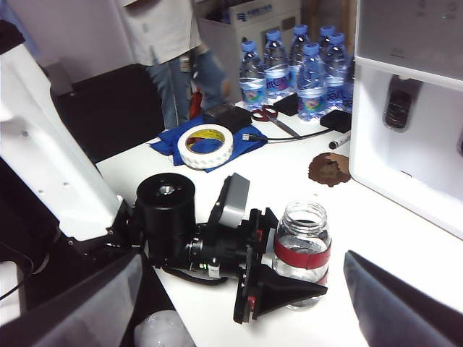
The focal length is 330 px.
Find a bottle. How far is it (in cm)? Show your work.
Position in the image: (253, 82)
Opposite edges: (250, 40), (254, 108)
Size in the image = √((254 - 250)² + (108 - 40)²) = 68 px
Physical size ≈ 16.2 cm
Depth = focal length × physical size / size in the image = 330 × 16.2 / 68 = 78.6 cm
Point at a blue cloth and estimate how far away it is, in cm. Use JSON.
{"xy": [166, 146], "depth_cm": 76.0}
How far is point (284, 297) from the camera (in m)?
0.341
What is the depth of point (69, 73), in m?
3.627
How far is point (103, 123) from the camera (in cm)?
289.0
